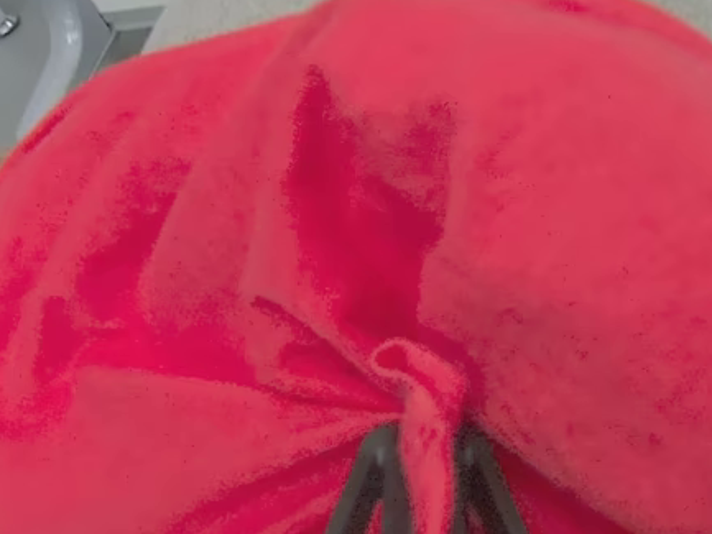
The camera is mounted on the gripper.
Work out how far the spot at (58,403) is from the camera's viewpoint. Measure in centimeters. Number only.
15.5
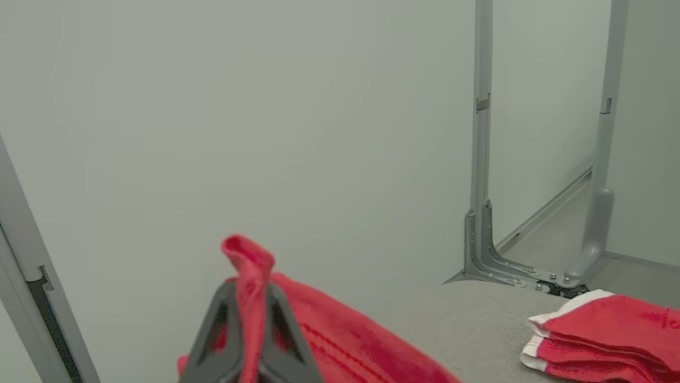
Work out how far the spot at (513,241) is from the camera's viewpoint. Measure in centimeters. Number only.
131.9
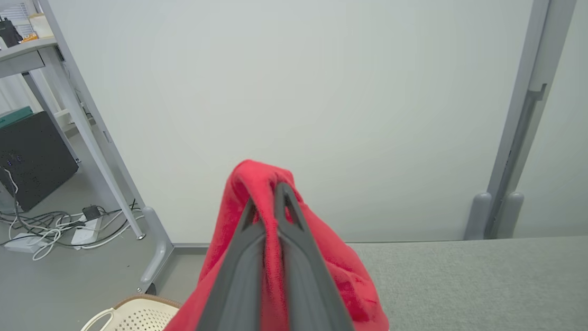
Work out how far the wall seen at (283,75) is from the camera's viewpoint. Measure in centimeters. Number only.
55.6
